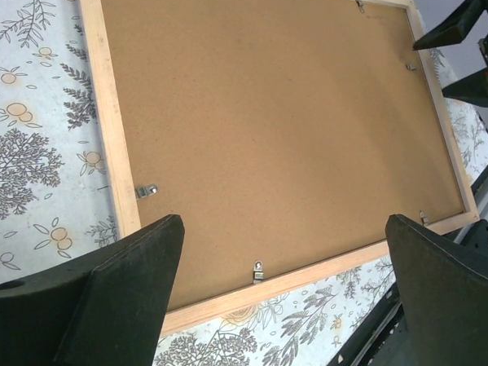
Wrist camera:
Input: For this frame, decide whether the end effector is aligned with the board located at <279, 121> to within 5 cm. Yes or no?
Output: no
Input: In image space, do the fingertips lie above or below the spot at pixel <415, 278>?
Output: In the picture, the fingertips are above the spot at pixel <415, 278>.
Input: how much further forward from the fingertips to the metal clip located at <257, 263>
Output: That'd be 6.1 cm.
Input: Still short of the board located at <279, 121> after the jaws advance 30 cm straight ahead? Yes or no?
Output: no
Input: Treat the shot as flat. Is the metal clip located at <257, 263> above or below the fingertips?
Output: The metal clip located at <257, 263> appears below the fingertips in the shot.
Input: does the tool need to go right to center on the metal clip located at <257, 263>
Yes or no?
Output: no
